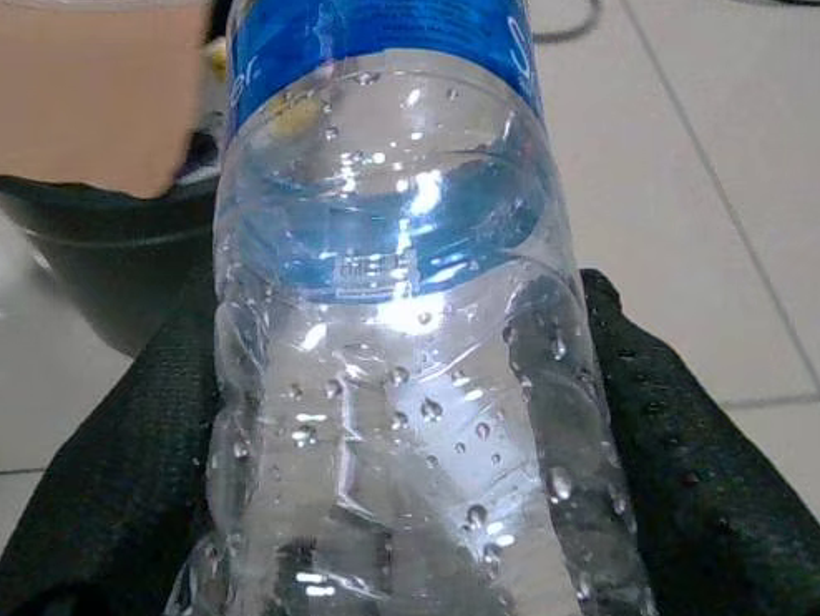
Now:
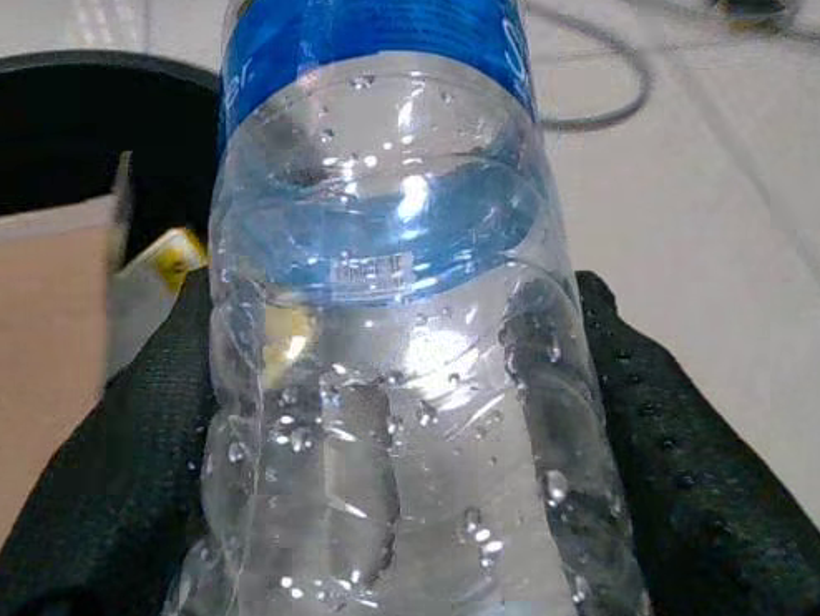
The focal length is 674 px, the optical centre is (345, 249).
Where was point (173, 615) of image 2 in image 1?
on the gripper
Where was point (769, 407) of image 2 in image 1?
[652, 250]
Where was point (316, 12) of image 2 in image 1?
moved
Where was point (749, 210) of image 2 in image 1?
[662, 113]
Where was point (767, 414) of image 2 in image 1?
[650, 255]
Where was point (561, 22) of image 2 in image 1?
out of view
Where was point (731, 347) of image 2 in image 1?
[631, 209]
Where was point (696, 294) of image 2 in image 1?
[611, 170]
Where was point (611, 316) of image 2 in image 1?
on the gripper
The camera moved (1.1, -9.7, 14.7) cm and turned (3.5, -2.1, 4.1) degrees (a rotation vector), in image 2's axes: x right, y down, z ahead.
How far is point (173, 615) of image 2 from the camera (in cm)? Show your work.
Match in image 1: it moves with the camera, so can't triangulate
Depth ≈ 6.0 cm
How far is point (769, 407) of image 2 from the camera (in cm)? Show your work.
Match in image 1: (652, 250)
Lens distortion: small
Corrected for the turn = (652, 250) rotated by (-3.5, 2.1, -4.1) degrees = (683, 268)
Shift in y = 268 - 407 = -139 px
Pixels from centre = 268 - 249 = 19 px
Depth = (focal length · move down - pixels from centre · move ahead) / shift = (674 · (-9.7) - 19 · 14.7) / (-139) = (-6537.8 - 279.3) / (-139) = -6817.1 / (-139) = 49.0 cm
